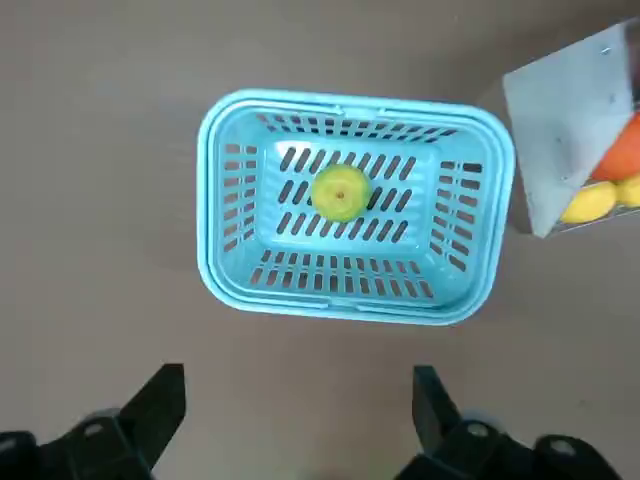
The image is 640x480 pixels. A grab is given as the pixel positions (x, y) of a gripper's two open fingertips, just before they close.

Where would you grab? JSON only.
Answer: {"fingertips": [[339, 224], [344, 158]]}

